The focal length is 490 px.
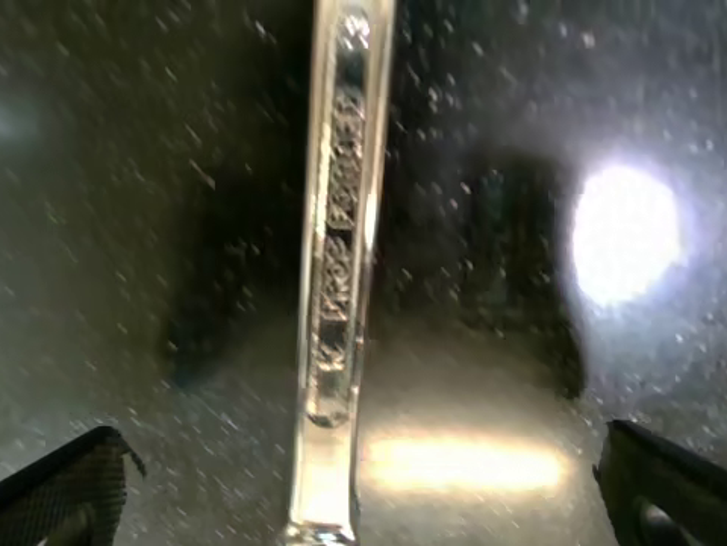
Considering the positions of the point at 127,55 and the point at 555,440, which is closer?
the point at 127,55

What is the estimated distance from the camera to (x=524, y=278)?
93 millimetres

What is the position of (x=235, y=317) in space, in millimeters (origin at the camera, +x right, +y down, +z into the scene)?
(-26, 9, 99)

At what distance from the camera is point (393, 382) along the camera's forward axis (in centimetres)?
10.3

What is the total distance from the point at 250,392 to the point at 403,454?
3.7cm

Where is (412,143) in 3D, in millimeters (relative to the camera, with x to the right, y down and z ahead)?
(8, -22, 85)

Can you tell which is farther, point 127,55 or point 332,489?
point 332,489

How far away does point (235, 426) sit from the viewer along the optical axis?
0.360 feet

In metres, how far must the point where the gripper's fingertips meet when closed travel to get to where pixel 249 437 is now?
0.028

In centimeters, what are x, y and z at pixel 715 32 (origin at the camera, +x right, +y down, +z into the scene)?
(5.5, -3.7, 7.7)

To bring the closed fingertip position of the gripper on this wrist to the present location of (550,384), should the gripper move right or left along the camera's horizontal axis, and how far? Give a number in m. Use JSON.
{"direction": "right", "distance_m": 0.041}

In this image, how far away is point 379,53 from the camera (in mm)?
78

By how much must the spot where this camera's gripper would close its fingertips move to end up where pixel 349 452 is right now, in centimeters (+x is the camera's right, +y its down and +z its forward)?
(-0.1, 0.4, 1.2)

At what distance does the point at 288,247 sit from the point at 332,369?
27 millimetres

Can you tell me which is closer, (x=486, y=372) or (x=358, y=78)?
(x=358, y=78)

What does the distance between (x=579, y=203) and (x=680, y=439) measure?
0.194ft

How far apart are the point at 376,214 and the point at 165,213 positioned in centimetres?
3.9

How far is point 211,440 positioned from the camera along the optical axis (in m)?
0.111

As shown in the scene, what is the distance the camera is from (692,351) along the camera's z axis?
9.8 centimetres

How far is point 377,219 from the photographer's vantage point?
90 millimetres

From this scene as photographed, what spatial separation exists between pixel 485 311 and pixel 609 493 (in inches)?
1.63

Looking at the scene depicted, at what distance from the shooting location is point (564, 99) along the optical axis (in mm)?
81

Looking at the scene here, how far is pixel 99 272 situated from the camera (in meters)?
0.096

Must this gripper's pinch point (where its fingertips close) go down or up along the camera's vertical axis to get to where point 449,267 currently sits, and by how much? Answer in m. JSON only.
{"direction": "up", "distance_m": 0.037}

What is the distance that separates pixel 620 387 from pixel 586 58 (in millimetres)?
64
